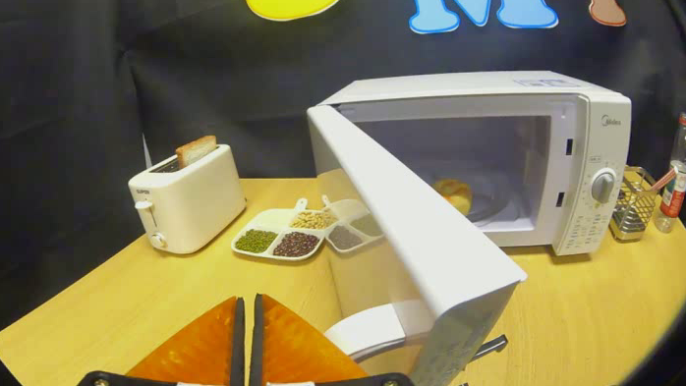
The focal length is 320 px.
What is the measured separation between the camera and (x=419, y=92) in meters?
0.348

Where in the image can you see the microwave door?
[420, 229]

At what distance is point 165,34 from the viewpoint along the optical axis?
2.275 feet

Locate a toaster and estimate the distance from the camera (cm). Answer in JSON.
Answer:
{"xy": [188, 198], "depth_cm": 46.8}

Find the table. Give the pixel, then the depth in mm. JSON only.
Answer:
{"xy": [129, 298], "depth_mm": 385}

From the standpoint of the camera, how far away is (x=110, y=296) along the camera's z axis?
1.263 feet

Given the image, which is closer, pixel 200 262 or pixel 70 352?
pixel 70 352

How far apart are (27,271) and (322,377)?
2.832ft

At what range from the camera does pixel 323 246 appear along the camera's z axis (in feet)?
1.607

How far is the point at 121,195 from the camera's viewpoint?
2.525 ft

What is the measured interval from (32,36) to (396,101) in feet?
2.871

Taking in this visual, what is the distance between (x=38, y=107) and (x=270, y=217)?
663 mm

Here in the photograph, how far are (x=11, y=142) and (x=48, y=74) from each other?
0.765 feet

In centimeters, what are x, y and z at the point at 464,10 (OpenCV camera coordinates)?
(29.7, -43.0, 55.5)

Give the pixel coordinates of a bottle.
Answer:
(680, 180)

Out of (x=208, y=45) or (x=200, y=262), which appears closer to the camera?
(x=200, y=262)

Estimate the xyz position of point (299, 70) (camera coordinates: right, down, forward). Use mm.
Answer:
(-91, -331, 705)

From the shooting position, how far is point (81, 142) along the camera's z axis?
629 mm

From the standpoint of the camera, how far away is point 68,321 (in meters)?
0.316

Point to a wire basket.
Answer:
(635, 205)

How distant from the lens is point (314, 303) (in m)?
0.374

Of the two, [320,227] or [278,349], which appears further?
[320,227]
